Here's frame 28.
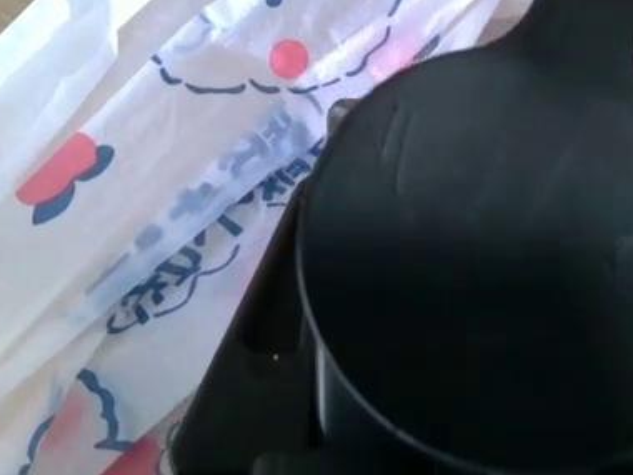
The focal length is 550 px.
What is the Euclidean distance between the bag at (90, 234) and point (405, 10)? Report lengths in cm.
12.4
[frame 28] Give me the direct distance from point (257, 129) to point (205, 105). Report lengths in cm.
1.8
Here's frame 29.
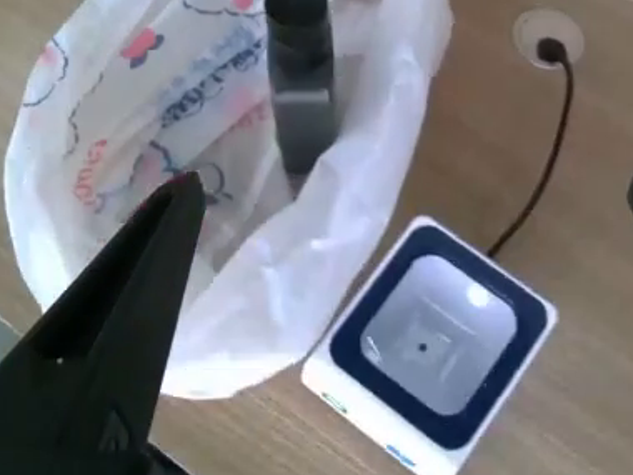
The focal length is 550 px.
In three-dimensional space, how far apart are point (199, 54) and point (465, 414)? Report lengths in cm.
28.7
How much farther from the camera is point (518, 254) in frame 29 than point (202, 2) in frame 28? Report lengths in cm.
18.8
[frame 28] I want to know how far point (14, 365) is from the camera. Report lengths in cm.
17.4
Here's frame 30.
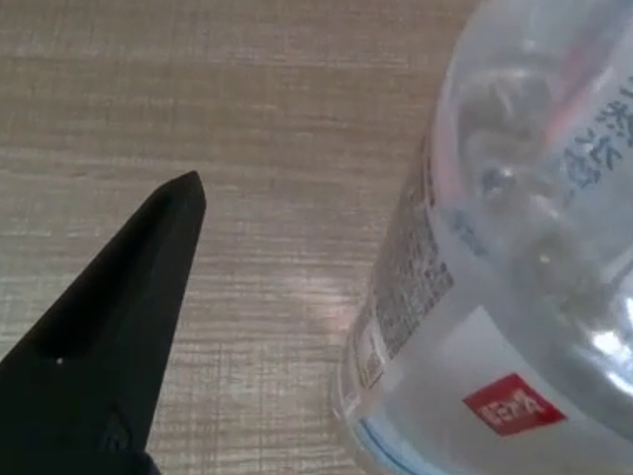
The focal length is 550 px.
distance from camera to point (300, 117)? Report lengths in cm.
22.7
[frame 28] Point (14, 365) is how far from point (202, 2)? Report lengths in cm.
12.4
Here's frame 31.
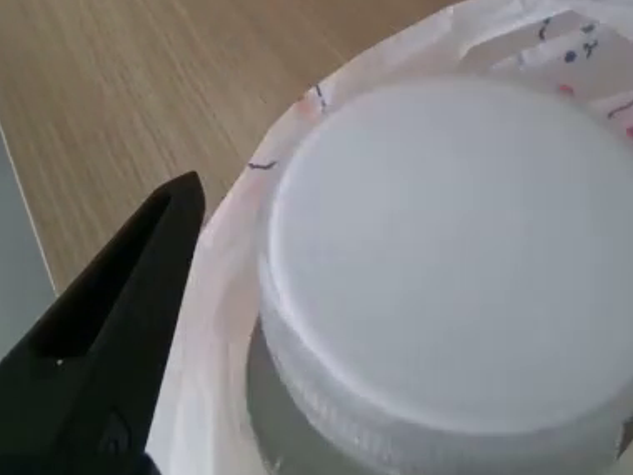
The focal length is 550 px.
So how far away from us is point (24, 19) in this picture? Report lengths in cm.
39.8
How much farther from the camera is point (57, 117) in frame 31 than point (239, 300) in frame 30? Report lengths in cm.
14.7
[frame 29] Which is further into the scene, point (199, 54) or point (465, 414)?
point (199, 54)
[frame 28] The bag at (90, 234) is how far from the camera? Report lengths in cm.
17.6
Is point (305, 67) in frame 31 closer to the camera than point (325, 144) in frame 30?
no
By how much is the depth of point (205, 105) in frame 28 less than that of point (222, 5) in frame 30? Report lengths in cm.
6.6
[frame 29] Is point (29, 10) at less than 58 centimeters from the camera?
yes
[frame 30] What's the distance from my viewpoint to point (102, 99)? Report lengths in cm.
22.6
